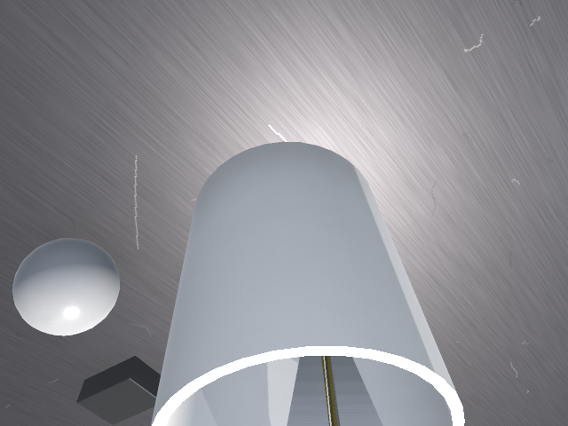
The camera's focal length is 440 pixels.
1. how much to nudge the hand left or right for the block @ (121, 390)
Measure in millimetres.
97 to the left
2. Please say distance from gripper finger tip until the spot at pixel (248, 406). Measure in millimetres. Number only.
54
3. quick check: the spot at pixel (239, 167) left or right of the tool tip
left
4. For alignment with the mug @ (293, 294), what lateral step should the arm take in millimetres?
9 to the left
5. Which direction and how far sideways to align the fingertips with the ball @ (66, 287) in millimetres?
92 to the left
6. Please report the left/right offset of the spot at pixel (106, 130) from the gripper. Measure in millimetres.
77 to the left
